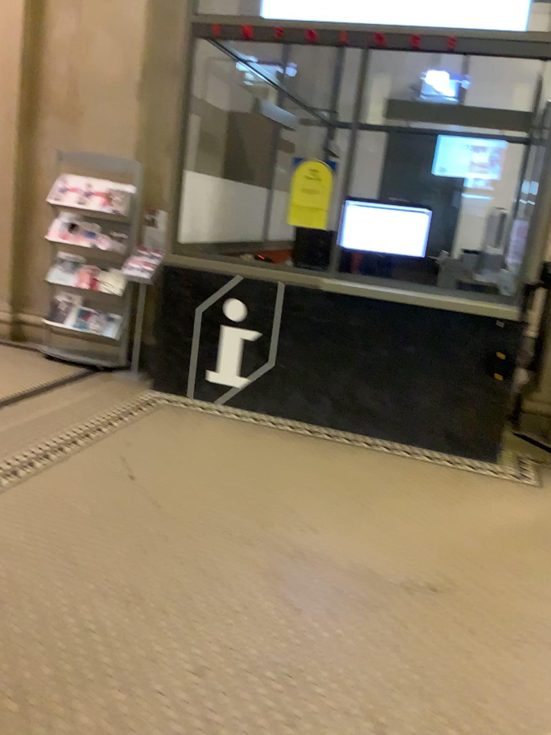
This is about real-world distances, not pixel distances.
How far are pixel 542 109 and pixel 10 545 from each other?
142 inches

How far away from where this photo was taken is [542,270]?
4.02 m

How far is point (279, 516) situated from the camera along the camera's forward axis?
10.4 ft

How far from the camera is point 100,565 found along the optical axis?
2575mm

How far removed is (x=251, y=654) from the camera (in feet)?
7.15

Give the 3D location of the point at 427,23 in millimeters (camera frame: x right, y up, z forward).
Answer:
(975, 2210, 4305)

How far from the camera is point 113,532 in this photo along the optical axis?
282 cm

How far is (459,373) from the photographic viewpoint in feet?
13.8

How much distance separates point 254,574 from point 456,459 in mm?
2033

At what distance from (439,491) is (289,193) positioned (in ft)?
7.01

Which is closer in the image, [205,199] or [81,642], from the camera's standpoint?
[81,642]

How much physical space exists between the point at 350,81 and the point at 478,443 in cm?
245

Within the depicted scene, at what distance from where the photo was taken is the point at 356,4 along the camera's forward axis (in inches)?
174

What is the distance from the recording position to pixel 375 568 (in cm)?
282

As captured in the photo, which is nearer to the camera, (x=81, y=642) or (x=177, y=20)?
(x=81, y=642)

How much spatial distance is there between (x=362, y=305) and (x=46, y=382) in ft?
7.40

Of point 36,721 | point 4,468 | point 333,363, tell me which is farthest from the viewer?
point 333,363

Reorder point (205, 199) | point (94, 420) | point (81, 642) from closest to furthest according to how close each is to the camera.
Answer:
point (81, 642), point (94, 420), point (205, 199)

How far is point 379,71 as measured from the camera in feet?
14.0

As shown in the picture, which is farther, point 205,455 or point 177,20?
point 177,20

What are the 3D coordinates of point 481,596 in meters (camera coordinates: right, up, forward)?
(0.81, -0.90, 2.70)

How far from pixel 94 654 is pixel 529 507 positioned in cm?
250

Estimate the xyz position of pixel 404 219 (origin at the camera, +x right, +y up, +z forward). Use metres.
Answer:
(0.85, 0.97, 4.42)
